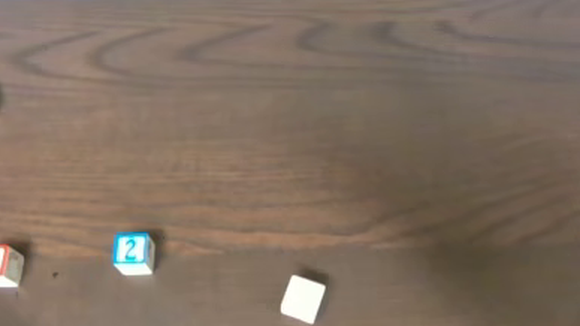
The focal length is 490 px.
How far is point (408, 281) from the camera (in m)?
0.453
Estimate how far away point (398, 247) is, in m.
0.466
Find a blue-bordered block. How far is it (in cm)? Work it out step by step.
Pixel: (133, 251)
Edge pixels: (112, 253), (154, 253)
Size in pixels = 154 - 112 = 42 px
True size ≈ 3.7 cm
Distance from the camera = focal length · true size / size in pixels = 490 · 3.7 / 42 = 43.2 cm
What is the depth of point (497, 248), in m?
0.464
